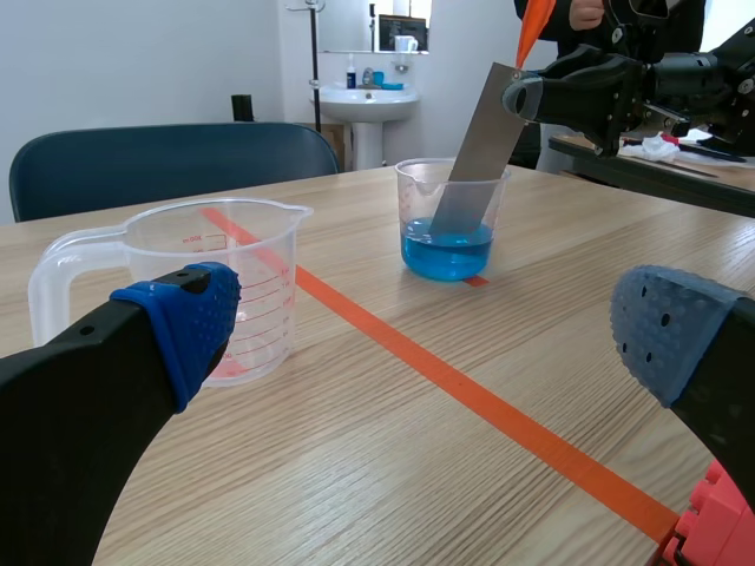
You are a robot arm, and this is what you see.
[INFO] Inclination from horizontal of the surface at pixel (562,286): 0°
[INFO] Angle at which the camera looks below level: 25°
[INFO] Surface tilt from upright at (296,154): 33°
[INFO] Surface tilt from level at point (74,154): 55°
